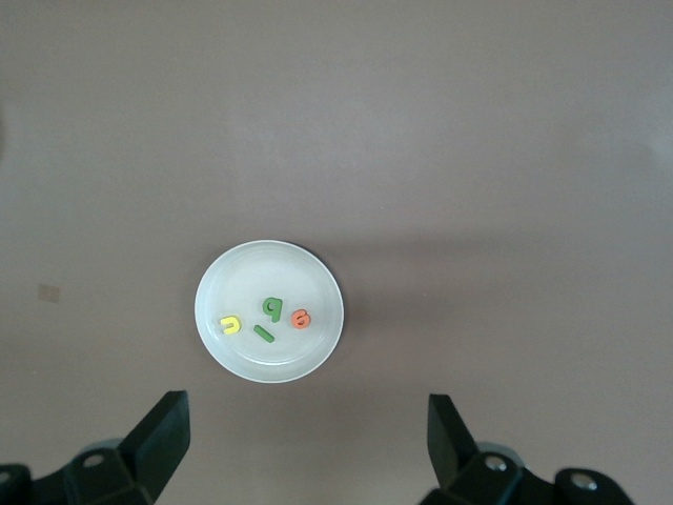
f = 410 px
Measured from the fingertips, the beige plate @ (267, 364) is 0.43 m away.
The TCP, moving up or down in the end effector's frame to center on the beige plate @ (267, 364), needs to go 0.14 m down.
